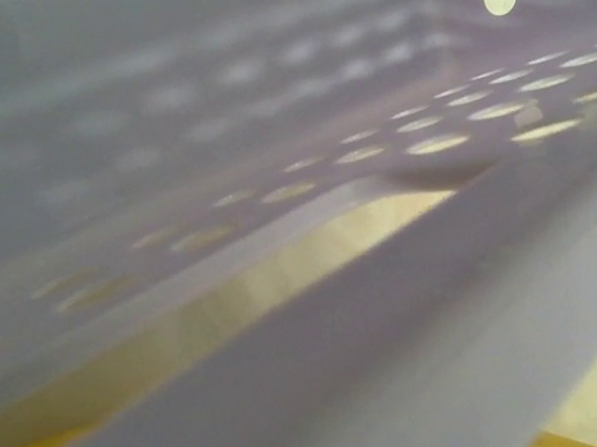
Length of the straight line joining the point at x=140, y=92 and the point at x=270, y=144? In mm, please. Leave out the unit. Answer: 30
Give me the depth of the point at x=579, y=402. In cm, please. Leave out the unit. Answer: 18.5
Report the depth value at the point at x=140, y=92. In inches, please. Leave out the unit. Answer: 4.2
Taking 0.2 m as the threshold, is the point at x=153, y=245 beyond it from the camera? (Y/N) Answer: N
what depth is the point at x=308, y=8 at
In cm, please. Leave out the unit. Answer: 12.9
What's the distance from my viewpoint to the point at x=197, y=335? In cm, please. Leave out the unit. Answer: 10.9
